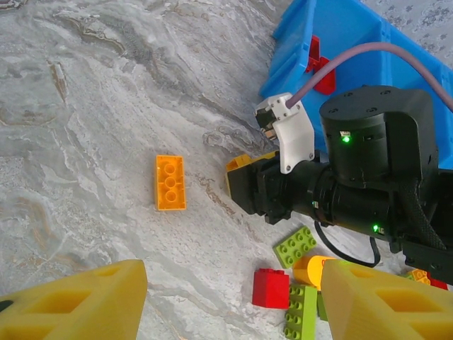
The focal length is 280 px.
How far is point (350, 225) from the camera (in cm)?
24.2
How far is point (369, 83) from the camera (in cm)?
42.6
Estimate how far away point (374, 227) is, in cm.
22.1
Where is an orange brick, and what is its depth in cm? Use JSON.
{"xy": [170, 183], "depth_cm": 31.8}
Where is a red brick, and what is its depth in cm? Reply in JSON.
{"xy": [271, 289], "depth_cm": 32.1}
